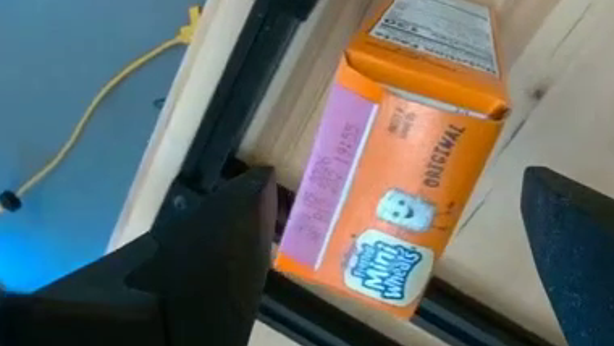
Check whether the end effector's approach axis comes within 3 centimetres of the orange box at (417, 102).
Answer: Yes.
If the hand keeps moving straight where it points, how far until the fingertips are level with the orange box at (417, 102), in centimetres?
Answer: Approximately 1.7 centimetres.
